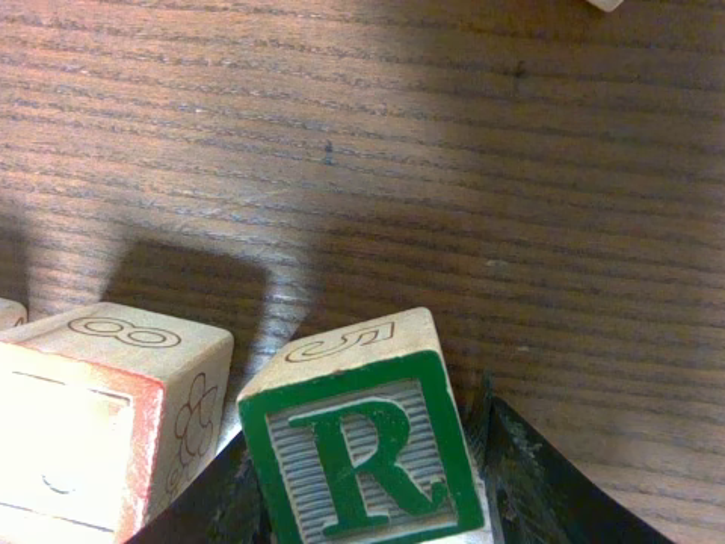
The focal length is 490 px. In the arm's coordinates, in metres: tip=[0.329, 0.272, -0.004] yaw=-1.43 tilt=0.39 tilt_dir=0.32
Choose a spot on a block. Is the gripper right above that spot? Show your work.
Block: pixel (349, 416)
Where the gripper would land: (368, 449)
Error right in the image ≈ -0.001 m
Error up in the image ≈ 0.016 m
Image right, in the arm's axes = (cos(yaw), sin(yaw)) = (cos(-1.43), sin(-1.43)) = (0.140, -0.990)
Image up, in the arm's axes = (-sin(yaw), cos(yaw)) = (0.990, 0.140)
Move = error right × image right + error up × image up = -0.001 × (0.140, -0.990) + 0.016 × (0.990, 0.140) = (0.016, 0.003) m
Target = tip + move = (0.329, 0.272) + (0.016, 0.003) = (0.345, 0.275) m
Distance to move = √(0.016² + 0.003²) = 0.016 m
Lined up (within 0.02 m)? 0.016 < 0.02, so yes
